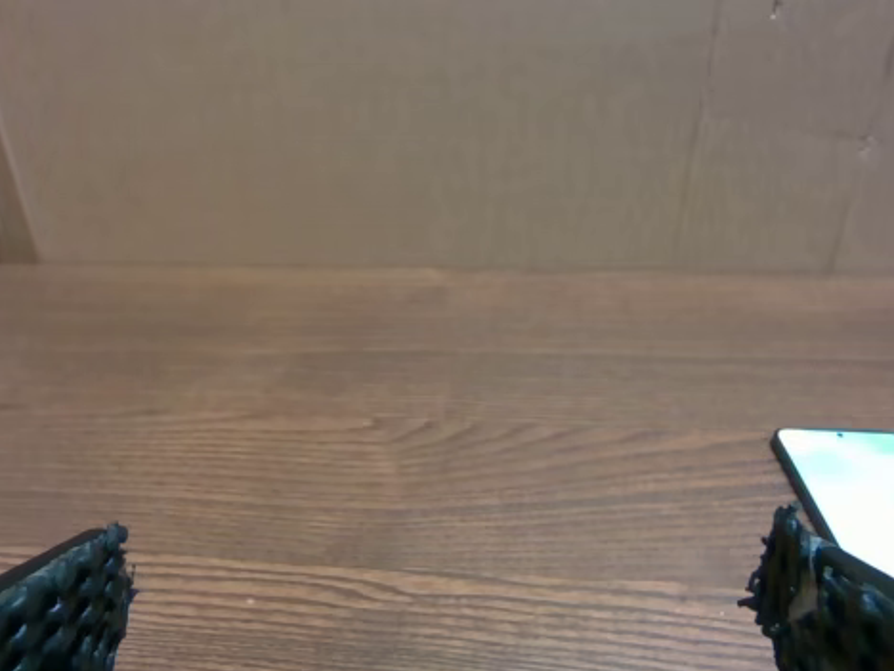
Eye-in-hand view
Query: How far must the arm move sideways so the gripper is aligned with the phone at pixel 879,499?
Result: Best guess: 23.7 cm to the right.
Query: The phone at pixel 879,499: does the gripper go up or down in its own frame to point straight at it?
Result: It's down.
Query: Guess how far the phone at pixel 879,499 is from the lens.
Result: 32.0 cm.
